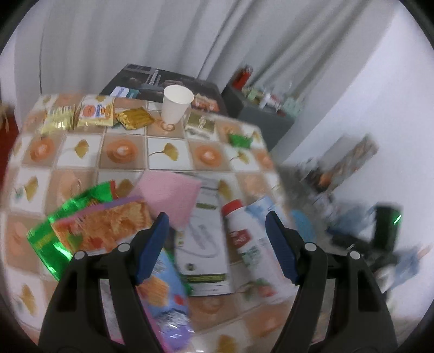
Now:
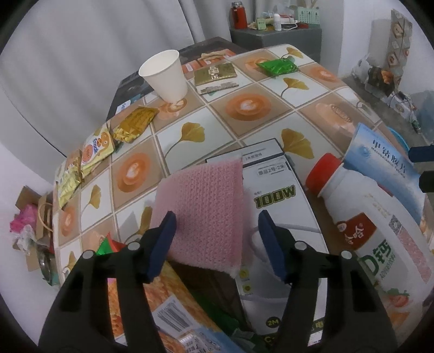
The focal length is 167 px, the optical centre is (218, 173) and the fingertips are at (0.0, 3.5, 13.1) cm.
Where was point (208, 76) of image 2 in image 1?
[197, 122]
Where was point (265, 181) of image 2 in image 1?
[203, 197]
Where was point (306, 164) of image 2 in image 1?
[225, 200]
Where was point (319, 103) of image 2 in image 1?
[250, 176]
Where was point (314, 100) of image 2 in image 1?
[247, 172]
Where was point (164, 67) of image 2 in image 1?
[180, 102]
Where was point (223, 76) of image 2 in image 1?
[205, 128]
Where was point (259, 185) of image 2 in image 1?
[200, 198]
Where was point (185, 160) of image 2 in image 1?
[161, 166]
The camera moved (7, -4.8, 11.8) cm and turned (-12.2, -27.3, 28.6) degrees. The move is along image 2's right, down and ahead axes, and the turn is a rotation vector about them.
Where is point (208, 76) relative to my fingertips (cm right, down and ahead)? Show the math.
Same point in image 1: (197, 122)
Lens distortion: noticeable, but triangulation still works here
With the camera's turn undone = (197, 122) rotated by (12.2, 27.3, -28.6) degrees = (243, 77)
Disparity in x = 243 - 208 = 35 px
Pixels from centre = 243 - 218 = 25 px
Depth = (focal length * move right - pixels from centre * move ahead) / disparity = (167 * 7 - 25 * 11.8) / 35 = (1169 - 295) / 35 = 874 / 35 = 25.0 cm
Right of the camera ~ -1.7 cm
Down from the camera ~ -16.4 cm
Offset = (right, down, depth) - fingertips = (-1.7, -16.4, 25.0) - (0.0, 3.5, 13.1) = (-1.7, -19.9, 11.9) cm
Is that point where the fingertips would close? no
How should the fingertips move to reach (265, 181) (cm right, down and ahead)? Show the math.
Same point in image 1: (203, 197)
Lens distortion: small
With the camera's turn undone = (203, 197) rotated by (12.2, 27.3, -28.6) degrees = (288, 146)
Disparity in y = 146 - 181 = -35 px
Pixels from centre = 146 - 173 = -27 px
Depth = (focal length * move down - pixels from centre * move ahead) / disparity = (167 * (-4.8) - (-27) * 11.8) / (-35) = (-801.6 - (-318.6)) / (-35) = -483 / (-35) = 13.8 cm
Right of the camera = (x - centre x) * depth / focal length = (265 - 218) * 13.8 / 167 = 3.9 cm
Down from the camera = (y - centre y) * depth / focal length = (181 - 173) * 13.8 / 167 = 0.7 cm
Offset = (right, down, depth) - fingertips = (3.9, 0.7, 13.8) - (0.0, 3.5, 13.1) = (3.9, -2.8, 0.7) cm
Is that point where the fingertips would close? no
